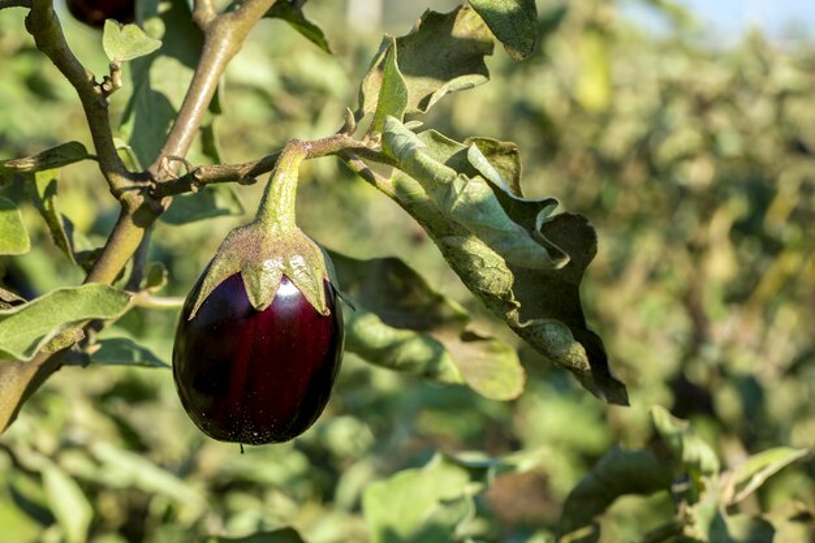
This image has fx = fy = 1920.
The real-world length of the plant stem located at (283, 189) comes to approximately 4 cm.
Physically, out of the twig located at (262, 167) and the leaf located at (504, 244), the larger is the leaf.
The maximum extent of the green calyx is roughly 8 cm.
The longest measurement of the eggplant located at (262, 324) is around 15 cm.
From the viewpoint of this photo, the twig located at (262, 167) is 90 cm away.
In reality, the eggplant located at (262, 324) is 8 cm wide.
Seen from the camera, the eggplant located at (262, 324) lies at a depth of 91 cm.
